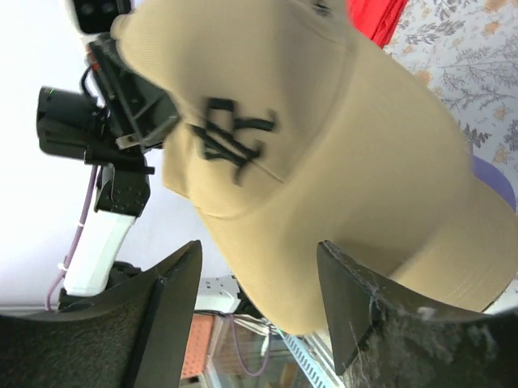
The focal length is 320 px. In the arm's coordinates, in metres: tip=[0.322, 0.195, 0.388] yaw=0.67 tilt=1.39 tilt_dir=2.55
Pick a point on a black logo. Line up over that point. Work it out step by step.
Black logo: pixel (241, 155)
Where the gripper would land: (346, 248)
Offset right in the picture ≈ -0.008 m
Offset up in the picture ≈ 0.045 m
Picture right, in the arm's axes = (cos(yaw), sin(yaw)) = (cos(0.67), sin(0.67)) = (0.784, 0.621)
Picture up, in the arm's axes = (-sin(yaw), cos(yaw)) = (-0.621, 0.784)
Move = offset right × picture right + offset up × picture up = -0.008 × (0.784, 0.621) + 0.045 × (-0.621, 0.784) = (-0.034, 0.030) m
Target = tip + move = (0.322, 0.195) + (-0.034, 0.030) = (0.288, 0.225) m
Length of the move = √((-0.034)² + 0.030²) = 0.045 m
Already lined up (within 0.02 m)? 0.045 ≥ 0.02, so no
